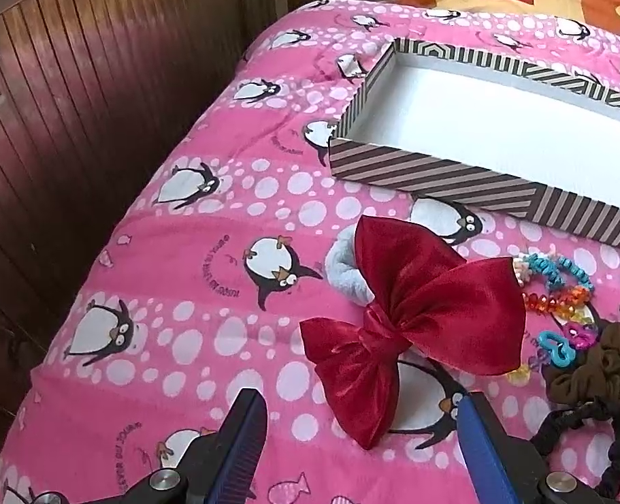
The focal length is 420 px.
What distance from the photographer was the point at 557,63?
16.55 inches

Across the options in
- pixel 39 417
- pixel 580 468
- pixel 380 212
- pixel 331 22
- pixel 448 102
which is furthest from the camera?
pixel 331 22

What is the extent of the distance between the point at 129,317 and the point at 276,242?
106 mm

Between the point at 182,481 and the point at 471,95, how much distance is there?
0.42 meters

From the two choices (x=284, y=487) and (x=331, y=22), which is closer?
(x=284, y=487)

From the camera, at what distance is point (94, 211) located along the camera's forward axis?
1.405ft

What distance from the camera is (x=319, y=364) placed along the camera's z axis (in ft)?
0.65

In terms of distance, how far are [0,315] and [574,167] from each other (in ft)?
1.72

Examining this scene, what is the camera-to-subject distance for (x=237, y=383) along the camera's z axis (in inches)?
8.27

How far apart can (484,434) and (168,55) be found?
0.57 meters

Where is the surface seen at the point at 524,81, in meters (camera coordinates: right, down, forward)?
(0.224, -0.192, 0.387)

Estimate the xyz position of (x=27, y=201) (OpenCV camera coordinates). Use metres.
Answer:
(-0.266, -0.055, 0.330)

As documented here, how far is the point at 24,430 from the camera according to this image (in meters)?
0.19

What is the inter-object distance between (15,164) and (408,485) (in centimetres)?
39.1

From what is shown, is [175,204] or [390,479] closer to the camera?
[390,479]

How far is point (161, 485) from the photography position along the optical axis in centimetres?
7.3

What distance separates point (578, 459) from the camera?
162 millimetres

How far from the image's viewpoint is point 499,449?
0.08 meters

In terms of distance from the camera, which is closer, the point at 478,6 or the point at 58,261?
the point at 58,261

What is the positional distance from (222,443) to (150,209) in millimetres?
251

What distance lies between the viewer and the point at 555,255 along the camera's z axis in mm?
239

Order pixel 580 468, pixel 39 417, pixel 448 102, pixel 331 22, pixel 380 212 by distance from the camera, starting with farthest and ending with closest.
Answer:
pixel 331 22 > pixel 448 102 > pixel 380 212 > pixel 39 417 > pixel 580 468

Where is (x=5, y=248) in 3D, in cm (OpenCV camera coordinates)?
(-27.6, -1.2, 30.8)
